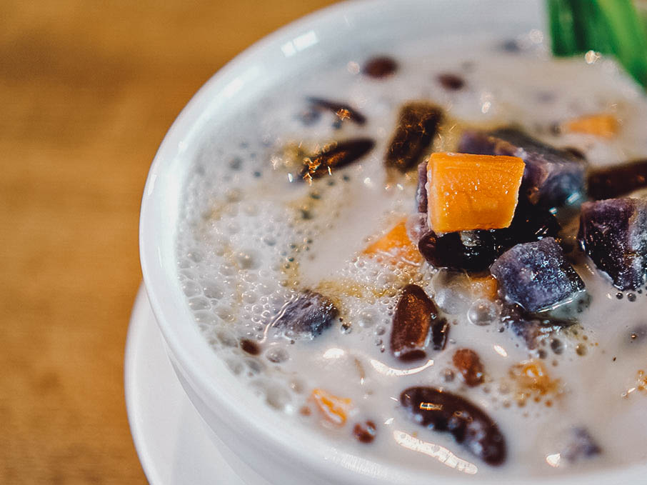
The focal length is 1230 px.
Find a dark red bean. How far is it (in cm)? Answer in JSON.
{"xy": [455, 421], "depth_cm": 18.4}
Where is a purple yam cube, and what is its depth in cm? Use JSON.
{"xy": [540, 164], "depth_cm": 21.1}
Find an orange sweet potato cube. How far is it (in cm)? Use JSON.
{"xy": [472, 191], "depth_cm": 19.9}
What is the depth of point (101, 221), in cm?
27.9
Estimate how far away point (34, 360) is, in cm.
25.0
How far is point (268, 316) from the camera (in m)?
0.201
